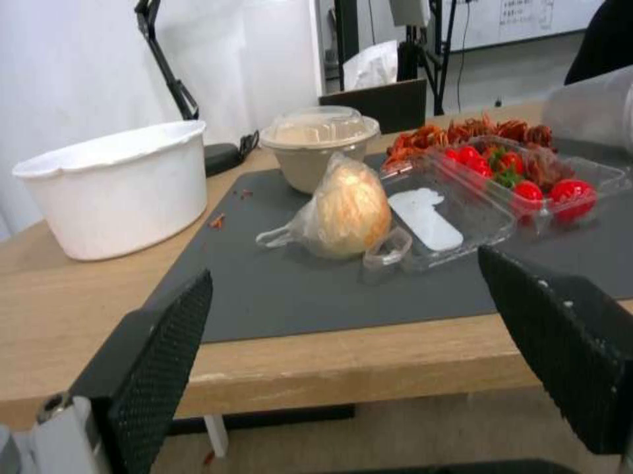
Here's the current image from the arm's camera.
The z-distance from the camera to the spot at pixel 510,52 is 97.6 in.
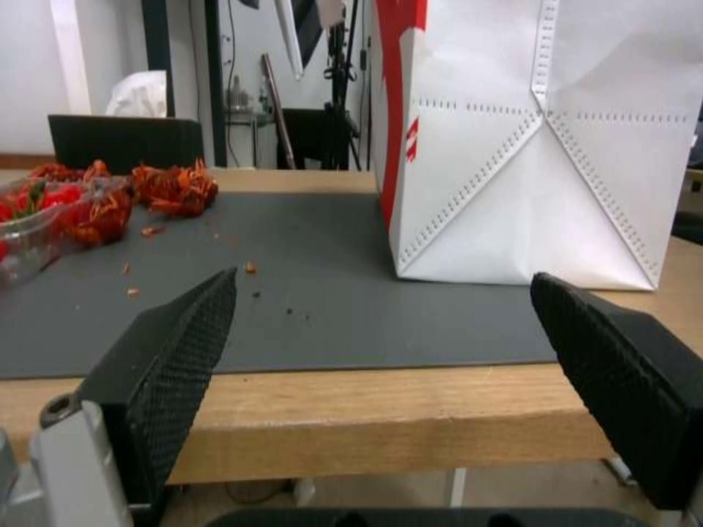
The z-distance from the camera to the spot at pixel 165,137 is 25.2 in.
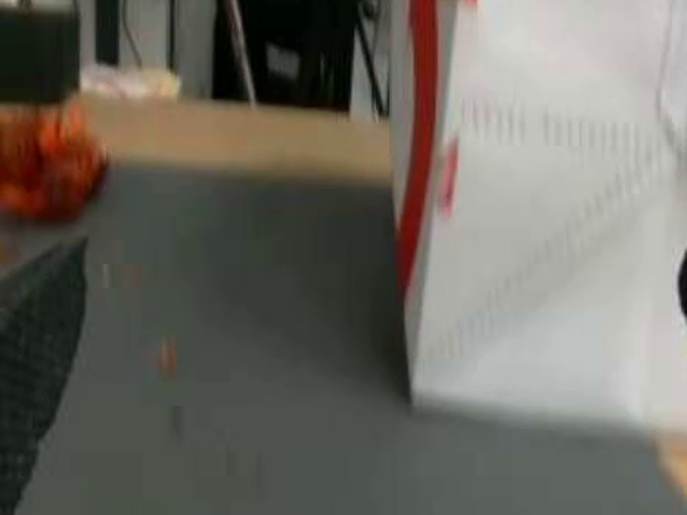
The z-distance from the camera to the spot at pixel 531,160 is 10.9 in.
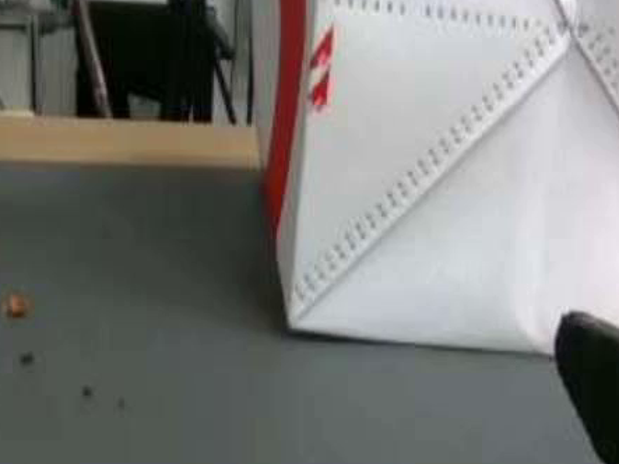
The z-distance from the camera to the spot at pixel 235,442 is 7.4 in.
